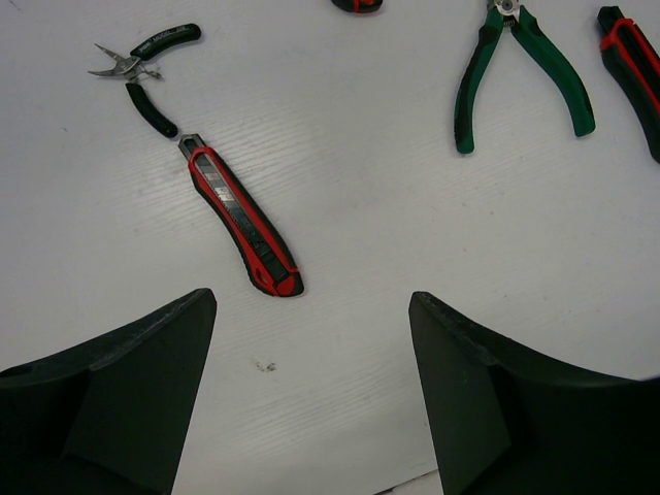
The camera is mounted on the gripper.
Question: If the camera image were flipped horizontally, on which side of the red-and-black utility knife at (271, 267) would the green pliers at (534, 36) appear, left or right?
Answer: left

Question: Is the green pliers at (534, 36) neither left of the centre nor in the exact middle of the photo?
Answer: yes

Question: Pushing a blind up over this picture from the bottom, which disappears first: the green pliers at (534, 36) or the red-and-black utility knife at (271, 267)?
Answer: the red-and-black utility knife

